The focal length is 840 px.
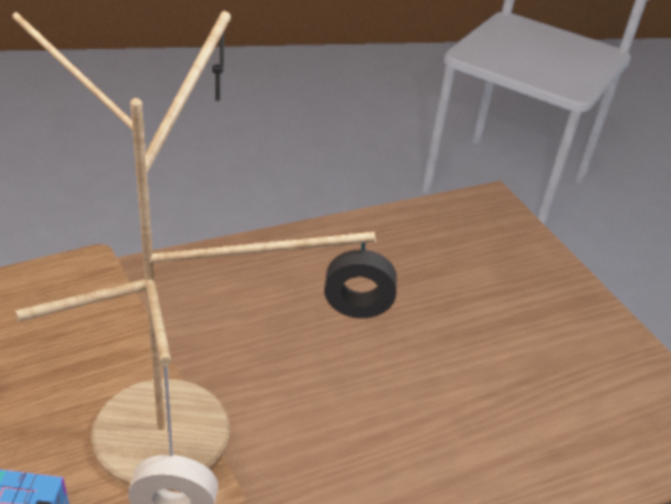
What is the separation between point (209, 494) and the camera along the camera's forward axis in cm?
67.4

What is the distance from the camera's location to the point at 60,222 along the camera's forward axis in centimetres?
241.0

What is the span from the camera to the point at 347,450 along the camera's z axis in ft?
2.83

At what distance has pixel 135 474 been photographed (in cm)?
67.7

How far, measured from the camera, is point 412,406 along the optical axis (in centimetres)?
92.0

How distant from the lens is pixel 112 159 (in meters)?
2.68

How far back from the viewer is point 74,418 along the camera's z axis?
864 mm

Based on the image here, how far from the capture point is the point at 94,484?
0.80 m

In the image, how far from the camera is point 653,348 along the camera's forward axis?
1.03 meters
